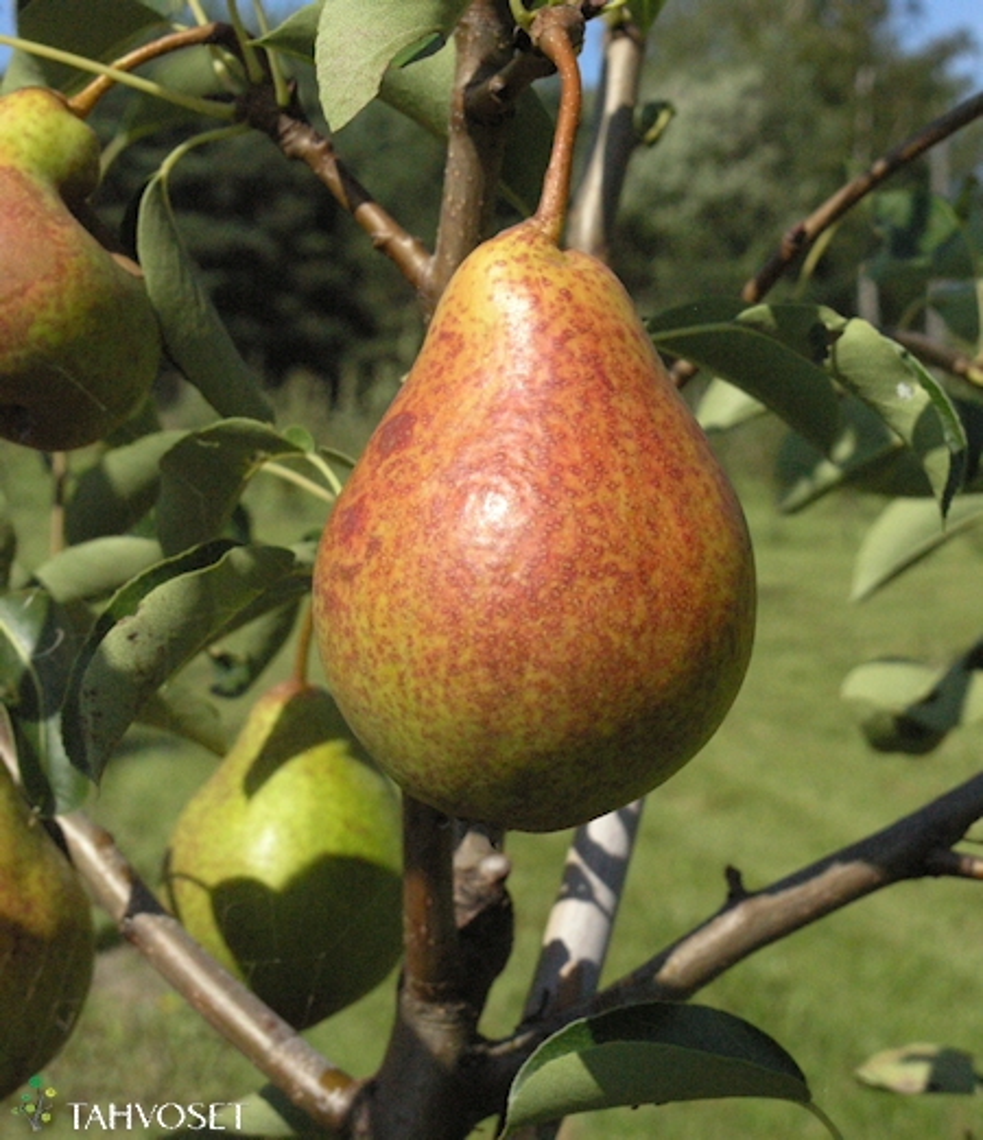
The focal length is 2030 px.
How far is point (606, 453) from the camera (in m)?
0.289
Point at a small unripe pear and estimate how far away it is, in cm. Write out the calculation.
Position in the image: (293, 861)
Edges: (280, 686), (302, 1027)
Span in the image = sqrt((302 - 280)^2 + (1027 - 686)^2) = 342 px
True span: about 7.1 cm
Depth = focal length * true span / span in the image = 2030 * 7.1 / 342 = 42.1 cm
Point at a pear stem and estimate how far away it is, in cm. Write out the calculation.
Position in the image: (569, 114)
Edges: (555, 241), (562, 7)
Span in the image = sqrt((562 - 555)^2 + (241 - 7)^2) = 234 px
True span: about 3.3 cm
Depth = focal length * true span / span in the image = 2030 * 3.3 / 234 = 28.6 cm
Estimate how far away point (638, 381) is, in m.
0.305
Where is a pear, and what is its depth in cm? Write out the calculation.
Position in the image: (538, 553)
Edges: (525, 828), (551, 9)
Span in the image = sqrt((551 - 525)^2 + (828 - 9)^2) = 819 px
True span: about 11.5 cm
Depth = focal length * true span / span in the image = 2030 * 11.5 / 819 = 28.5 cm
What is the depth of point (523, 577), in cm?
27.9
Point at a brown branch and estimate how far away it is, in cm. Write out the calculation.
Position in the image: (208, 981)
Edges: (57, 820), (344, 1130)
Span in the image = sqrt((344 - 57)^2 + (1130 - 820)^2) = 422 px
True span: about 7.8 cm
Depth = focal length * true span / span in the image = 2030 * 7.8 / 422 = 37.5 cm
